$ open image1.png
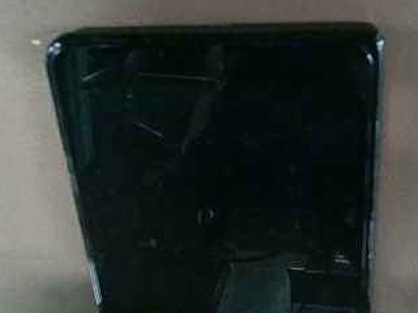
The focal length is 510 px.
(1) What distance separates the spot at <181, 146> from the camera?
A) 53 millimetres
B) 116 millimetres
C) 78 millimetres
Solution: B
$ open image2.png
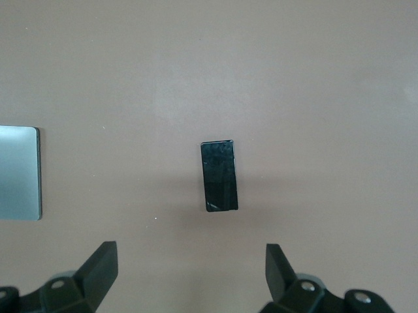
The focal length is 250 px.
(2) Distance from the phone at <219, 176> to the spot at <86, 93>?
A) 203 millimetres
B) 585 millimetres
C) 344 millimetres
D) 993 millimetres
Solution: C
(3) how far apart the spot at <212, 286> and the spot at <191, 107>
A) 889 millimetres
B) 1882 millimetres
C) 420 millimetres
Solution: C
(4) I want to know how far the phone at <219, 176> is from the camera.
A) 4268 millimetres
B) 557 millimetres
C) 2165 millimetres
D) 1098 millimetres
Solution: B
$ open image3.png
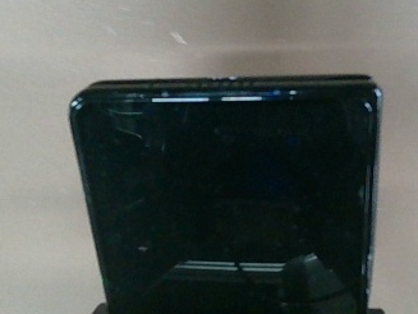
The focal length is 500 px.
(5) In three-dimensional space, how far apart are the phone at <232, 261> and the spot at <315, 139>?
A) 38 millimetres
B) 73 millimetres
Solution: A
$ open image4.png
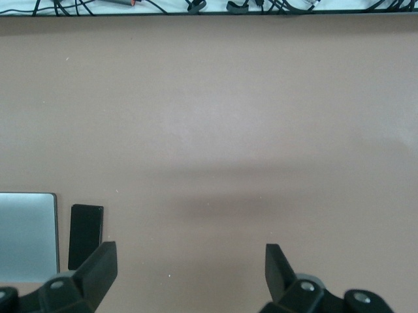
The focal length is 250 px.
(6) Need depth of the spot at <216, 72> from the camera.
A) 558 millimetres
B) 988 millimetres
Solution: A
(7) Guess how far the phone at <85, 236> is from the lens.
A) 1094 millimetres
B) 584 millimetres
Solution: B
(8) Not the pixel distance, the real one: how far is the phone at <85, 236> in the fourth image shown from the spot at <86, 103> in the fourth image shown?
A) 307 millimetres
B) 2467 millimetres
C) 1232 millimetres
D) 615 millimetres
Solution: A
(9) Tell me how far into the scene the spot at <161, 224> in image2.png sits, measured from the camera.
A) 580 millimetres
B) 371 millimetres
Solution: A
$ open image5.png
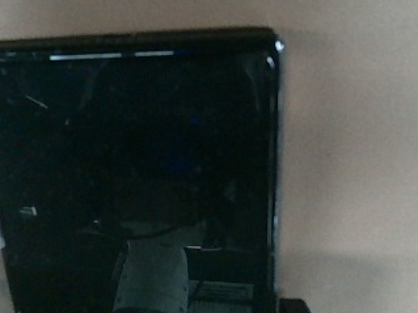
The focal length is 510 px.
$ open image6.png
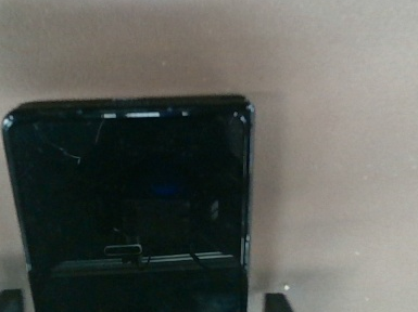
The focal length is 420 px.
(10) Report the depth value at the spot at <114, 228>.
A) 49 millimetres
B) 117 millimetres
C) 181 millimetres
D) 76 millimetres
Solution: B
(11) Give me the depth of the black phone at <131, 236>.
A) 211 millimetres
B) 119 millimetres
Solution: B
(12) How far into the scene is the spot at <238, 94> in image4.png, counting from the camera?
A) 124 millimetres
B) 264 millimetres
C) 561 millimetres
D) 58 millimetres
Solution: C
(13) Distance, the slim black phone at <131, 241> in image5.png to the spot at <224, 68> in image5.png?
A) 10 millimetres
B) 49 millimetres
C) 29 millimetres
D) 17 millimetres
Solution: B
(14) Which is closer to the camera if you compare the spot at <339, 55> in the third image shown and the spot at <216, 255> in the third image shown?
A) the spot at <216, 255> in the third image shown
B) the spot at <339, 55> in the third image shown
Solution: A
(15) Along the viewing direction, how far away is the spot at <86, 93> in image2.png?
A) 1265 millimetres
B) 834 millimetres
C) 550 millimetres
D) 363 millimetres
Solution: C
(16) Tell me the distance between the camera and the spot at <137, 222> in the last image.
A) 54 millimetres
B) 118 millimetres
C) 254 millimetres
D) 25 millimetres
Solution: B
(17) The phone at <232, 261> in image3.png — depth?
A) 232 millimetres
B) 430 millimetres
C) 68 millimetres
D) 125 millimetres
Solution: D
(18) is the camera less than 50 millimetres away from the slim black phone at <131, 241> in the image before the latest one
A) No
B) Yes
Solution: A
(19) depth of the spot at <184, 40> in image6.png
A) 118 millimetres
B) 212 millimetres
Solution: A
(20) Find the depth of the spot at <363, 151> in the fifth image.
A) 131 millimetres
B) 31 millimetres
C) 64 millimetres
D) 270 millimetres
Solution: A
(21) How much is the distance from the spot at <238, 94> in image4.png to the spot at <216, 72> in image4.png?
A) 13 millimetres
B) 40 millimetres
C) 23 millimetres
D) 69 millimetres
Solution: D
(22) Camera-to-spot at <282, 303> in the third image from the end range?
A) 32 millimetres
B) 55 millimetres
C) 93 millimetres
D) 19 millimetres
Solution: C
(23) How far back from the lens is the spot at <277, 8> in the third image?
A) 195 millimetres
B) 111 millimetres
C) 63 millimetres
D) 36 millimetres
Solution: A
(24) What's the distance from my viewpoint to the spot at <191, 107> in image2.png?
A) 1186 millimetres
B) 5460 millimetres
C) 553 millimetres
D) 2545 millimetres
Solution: C
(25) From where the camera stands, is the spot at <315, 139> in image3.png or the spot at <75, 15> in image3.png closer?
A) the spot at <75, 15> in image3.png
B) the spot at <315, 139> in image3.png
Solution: B
